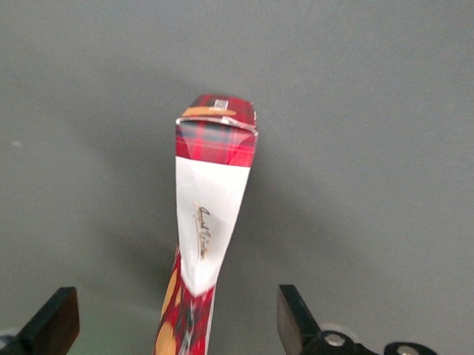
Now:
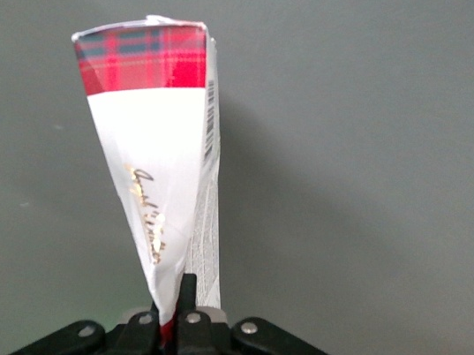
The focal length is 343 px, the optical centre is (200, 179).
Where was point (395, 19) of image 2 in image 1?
[422, 48]
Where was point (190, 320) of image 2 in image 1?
on the gripper
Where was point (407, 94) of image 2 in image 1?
[431, 135]
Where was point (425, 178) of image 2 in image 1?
[444, 232]
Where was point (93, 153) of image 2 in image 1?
[58, 177]
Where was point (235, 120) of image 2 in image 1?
hidden
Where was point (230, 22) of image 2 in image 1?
[230, 36]
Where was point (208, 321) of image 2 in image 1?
on the gripper
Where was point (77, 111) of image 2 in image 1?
[41, 127]
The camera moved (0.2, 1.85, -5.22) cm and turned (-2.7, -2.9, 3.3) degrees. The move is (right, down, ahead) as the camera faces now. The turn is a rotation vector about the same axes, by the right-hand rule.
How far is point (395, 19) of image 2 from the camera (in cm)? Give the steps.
Same point in image 1: (422, 48)
Lens distortion: small
Corrected for the turn = (422, 48) rotated by (2.7, 2.9, -3.3) degrees = (444, 10)
Parallax in x = 444 - 395 = 49 px
Pixels from centre = 444 - 200 = 244 px
Depth = (focal length * move right - pixels from centre * move ahead) / parallax = (343 * 0.2 - 244 * (-5.22)) / 49 = (68.6 - (-1273.68)) / 49 = 1342.28 / 49 = 27.4 cm
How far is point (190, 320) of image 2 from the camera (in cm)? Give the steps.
Same point in image 1: it moves with the camera, so can't triangulate
Estimated depth ≈ 11.6 cm
